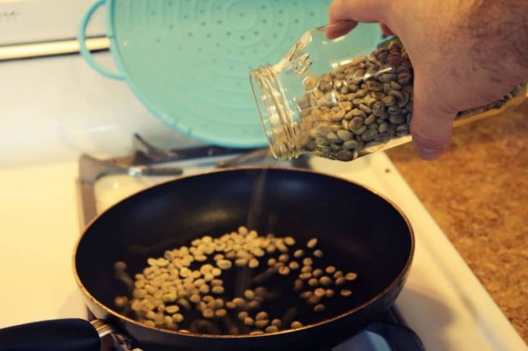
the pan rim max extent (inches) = 9.1
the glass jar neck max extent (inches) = 2.7
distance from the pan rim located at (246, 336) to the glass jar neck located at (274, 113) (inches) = 6.3
